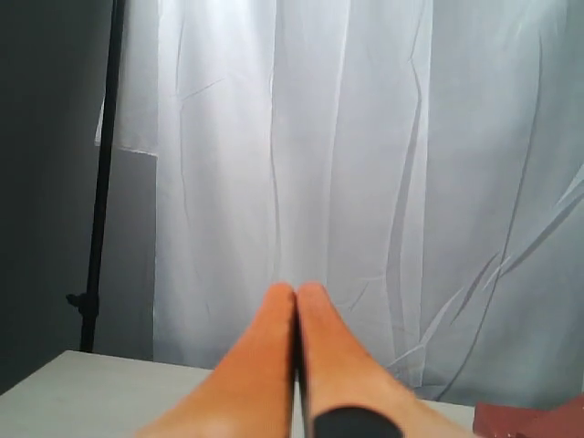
<question>What distance is there between the white curtain at (365, 137) and the dark stand pole at (103, 174)? [centimeters] Answer in JSON.</question>
<answer>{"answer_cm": 42.9}</answer>
<question>How much farther from the viewer is the dark stand pole at (103, 174) than point (259, 328)? [centimeters] Answer in JSON.</question>
<answer>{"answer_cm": 65.1}</answer>
<question>distance camera point (489, 102)
[centimeters] Answer in JSON.</question>
<answer>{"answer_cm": 67.8}</answer>
<question>Along the viewing direction, how far away is the white curtain at (365, 137)? [centimeters] Answer in JSON.</question>
<answer>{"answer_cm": 69.8}</answer>
<question>distance from camera to point (432, 78)? [centimeters] Answer in JSON.</question>
<answer>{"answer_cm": 68.2}</answer>
<question>Point (432, 78) is how far from point (422, 329)? [centimeters] Answer in JSON.</question>
<answer>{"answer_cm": 39.3}</answer>
